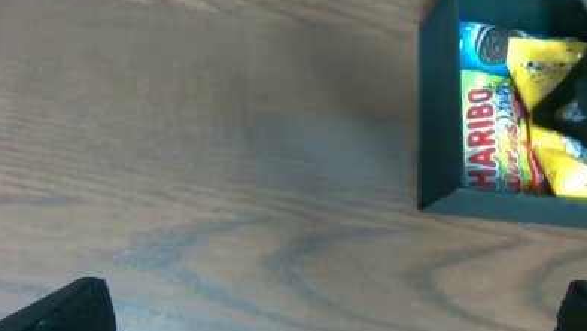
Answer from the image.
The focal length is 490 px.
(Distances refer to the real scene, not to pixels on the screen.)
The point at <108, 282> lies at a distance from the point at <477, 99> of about 32.7 centimeters.
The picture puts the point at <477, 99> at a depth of 40.7 centimeters.
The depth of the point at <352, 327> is 36.8 centimeters.
